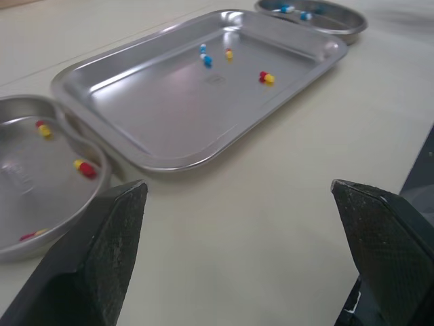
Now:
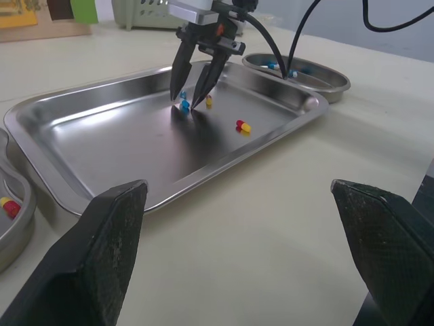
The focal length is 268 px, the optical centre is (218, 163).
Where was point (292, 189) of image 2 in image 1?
[318, 133]
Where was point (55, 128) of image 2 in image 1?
[94, 95]
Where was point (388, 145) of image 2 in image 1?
[405, 85]
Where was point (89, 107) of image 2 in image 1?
[119, 71]
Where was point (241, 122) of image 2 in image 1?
[264, 73]
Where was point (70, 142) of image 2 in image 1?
[111, 106]
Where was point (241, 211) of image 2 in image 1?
[276, 156]
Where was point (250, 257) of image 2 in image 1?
[289, 192]
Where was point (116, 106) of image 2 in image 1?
[142, 67]
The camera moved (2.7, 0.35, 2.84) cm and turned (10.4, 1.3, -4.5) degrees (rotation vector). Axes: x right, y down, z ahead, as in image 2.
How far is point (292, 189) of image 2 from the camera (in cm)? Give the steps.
Match in image 1: (318, 133)
Lens distortion: small
With the camera's turn undone = (318, 133) rotated by (-10.4, -1.3, 4.5) degrees = (311, 189)
Shift in x = 311 - 292 = 19 px
Pixels from centre = 311 - 218 = 93 px
Depth = (focal length × move right - pixels from centre × move ahead) / shift = (268 × 2.7 - 93 × 2.84) / 19 = (723.6 - 264.12) / 19 = 459.48 / 19 = 24.2 cm
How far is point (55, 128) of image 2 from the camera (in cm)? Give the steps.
Match in image 1: (94, 95)
Lens distortion: small
With the camera's turn undone = (94, 95) rotated by (-10.4, -1.3, 4.5) degrees = (94, 135)
Shift in x = 94 - 55 = 39 px
Pixels from centre = 94 - 218 = -124 px
Depth = (focal length × move right - pixels from centre × move ahead) / shift = (268 × 2.7 - (-124) × 2.84) / 39 = (723.6 - (-352.16)) / 39 = 1075.76 / 39 = 27.6 cm
